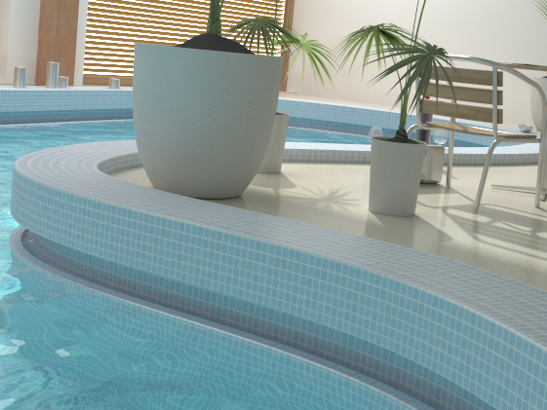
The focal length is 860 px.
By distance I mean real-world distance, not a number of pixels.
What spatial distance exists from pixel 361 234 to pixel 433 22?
31.1 ft

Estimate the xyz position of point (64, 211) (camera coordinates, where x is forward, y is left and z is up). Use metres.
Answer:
(3.29, 0.77, -0.02)

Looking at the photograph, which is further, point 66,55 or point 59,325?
point 66,55

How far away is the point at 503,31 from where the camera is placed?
11.6 m

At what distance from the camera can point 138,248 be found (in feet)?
10.0

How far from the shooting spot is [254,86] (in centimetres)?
365

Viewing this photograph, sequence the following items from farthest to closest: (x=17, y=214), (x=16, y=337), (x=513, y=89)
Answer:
(x=513, y=89) → (x=17, y=214) → (x=16, y=337)

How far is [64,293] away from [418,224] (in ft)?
4.76

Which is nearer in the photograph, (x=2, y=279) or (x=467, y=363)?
(x=467, y=363)

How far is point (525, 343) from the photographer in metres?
1.97

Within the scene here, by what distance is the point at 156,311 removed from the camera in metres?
3.03

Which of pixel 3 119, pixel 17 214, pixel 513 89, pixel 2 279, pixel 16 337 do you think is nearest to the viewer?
pixel 16 337

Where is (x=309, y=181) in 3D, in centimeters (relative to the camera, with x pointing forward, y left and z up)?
(457, -19, 12)

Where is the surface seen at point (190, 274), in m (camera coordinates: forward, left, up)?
(2.92, 0.27, -0.23)

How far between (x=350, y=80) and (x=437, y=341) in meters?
11.2

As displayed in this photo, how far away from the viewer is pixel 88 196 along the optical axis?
3.21 metres

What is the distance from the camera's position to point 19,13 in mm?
9622

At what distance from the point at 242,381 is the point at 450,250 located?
1.07 metres

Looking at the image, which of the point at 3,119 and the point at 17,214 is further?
the point at 3,119

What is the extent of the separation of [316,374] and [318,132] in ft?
25.4

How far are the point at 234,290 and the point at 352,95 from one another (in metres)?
10.6

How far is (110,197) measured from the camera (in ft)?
10.6

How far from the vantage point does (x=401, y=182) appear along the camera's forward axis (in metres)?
3.74
